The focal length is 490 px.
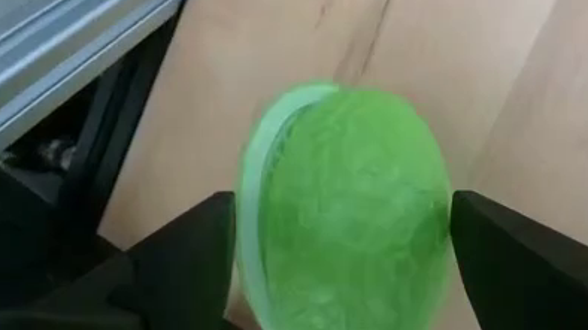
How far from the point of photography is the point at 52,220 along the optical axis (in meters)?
0.17

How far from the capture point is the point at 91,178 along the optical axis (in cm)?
17.3

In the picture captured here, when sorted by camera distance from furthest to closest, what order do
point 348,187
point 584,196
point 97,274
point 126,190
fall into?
point 126,190
point 584,196
point 348,187
point 97,274

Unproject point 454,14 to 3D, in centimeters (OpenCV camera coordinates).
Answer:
(4.4, -4.2, 13.0)

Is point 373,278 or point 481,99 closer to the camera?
point 373,278

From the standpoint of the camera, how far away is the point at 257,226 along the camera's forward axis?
0.10 meters

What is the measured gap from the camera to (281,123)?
0.10m

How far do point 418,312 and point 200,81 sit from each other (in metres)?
0.10

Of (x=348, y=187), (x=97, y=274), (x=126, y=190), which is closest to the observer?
(x=97, y=274)

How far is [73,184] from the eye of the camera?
0.564ft

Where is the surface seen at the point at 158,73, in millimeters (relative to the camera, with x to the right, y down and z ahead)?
(-46, -31, 163)

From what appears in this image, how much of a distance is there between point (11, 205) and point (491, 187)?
0.483 feet

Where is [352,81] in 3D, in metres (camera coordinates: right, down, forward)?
(0.017, -0.025, 0.142)

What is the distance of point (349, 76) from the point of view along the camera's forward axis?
0.14 metres

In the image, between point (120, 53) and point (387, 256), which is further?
point (120, 53)

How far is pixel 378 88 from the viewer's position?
0.14 meters

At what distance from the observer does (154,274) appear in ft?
0.23

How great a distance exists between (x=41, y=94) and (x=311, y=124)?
0.265 ft

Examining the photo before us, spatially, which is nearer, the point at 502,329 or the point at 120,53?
the point at 502,329

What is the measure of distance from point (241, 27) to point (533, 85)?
87 millimetres

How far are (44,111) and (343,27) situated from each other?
8.8cm

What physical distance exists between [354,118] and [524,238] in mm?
37

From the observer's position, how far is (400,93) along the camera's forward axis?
0.14m
